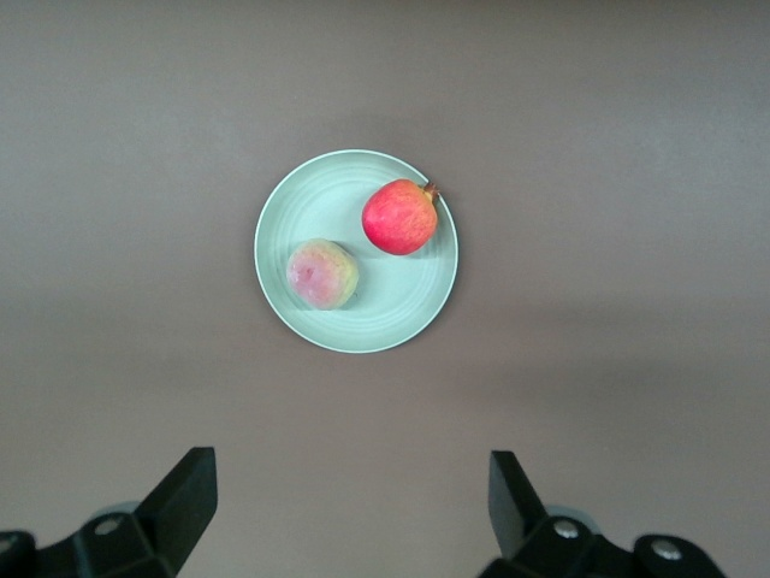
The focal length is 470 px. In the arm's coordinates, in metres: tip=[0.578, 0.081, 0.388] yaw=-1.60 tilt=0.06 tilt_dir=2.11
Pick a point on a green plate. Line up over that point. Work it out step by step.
Green plate: pixel (402, 292)
Where the gripper would land: (391, 293)
Offset right in the image ≈ 0.013 m
Offset up in the image ≈ 0.002 m
Image right, in the arm's axes = (cos(yaw), sin(yaw)) = (cos(-1.60), sin(-1.60)) = (-0.029, -1.000)
Image up, in the arm's axes = (-sin(yaw), cos(yaw)) = (1.000, -0.029)
Move = offset right · image right + offset up · image up = 0.013 · (-0.029, -1.000) + 0.002 · (1.000, -0.029) = (0.002, -0.013) m
New position = tip + move = (0.578, 0.081) + (0.002, -0.013) = (0.580, 0.068) m
Distance to move = √(0.002² + (-0.013)²) = 0.013 m
Lined up before moving (within 0.02 m)? 0.013 < 0.02, so yes
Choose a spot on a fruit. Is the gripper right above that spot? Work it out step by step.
Fruit: pixel (400, 219)
Where the gripper would land: (391, 293)
Offset right in the image ≈ 0.012 m
Offset up in the image ≈ 0.084 m
Image right, in the arm's axes = (cos(yaw), sin(yaw)) = (cos(-1.60), sin(-1.60)) = (-0.029, -1.000)
Image up, in the arm's axes = (-sin(yaw), cos(yaw)) = (1.000, -0.029)
Move = offset right · image right + offset up · image up = 0.012 · (-0.029, -1.000) + 0.084 · (1.000, -0.029) = (0.084, -0.014) m
New position = tip + move = (0.578, 0.081) + (0.084, -0.014) = (0.662, 0.067) m
Distance to move = √(0.084² + (-0.014)²) = 0.085 m
Lined up (within 0.02 m)? 0.085 ≥ 0.02, so no
